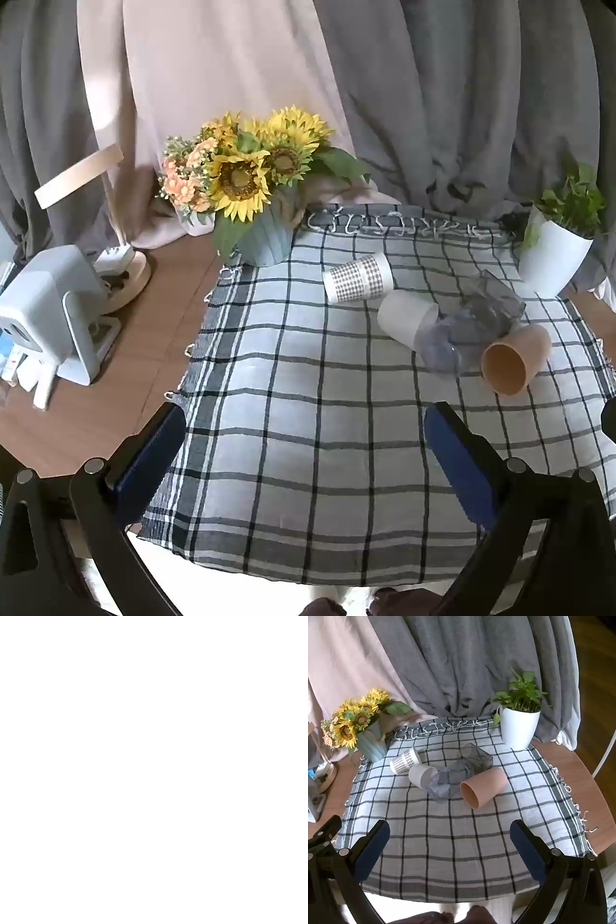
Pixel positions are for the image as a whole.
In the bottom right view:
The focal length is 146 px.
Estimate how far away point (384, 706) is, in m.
0.459
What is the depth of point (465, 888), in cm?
23.1
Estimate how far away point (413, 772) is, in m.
0.390
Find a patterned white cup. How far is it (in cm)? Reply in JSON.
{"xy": [405, 760], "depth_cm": 43.3}
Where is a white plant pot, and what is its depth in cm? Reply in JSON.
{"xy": [518, 727], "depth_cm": 39.9}
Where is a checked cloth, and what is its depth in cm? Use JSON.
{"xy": [447, 841], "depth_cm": 30.8}
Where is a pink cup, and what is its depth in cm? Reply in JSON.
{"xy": [483, 788], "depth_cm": 31.3}
